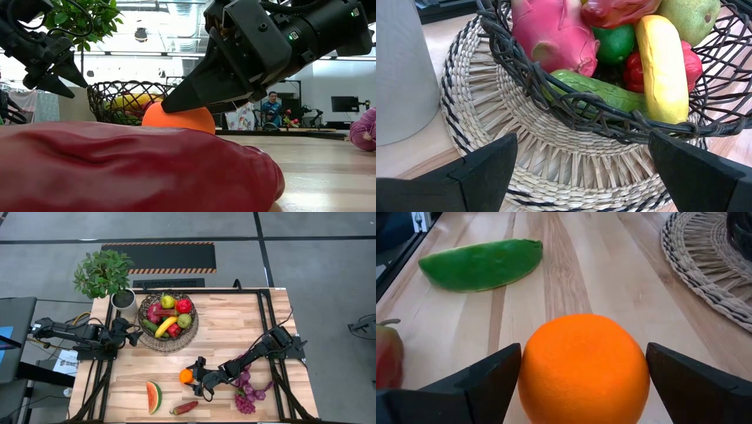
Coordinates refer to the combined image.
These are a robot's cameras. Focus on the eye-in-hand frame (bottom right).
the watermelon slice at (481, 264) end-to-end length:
13.5 centimeters.
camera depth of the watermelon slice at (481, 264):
20.0 centimeters.
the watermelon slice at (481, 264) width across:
4.9 centimeters.
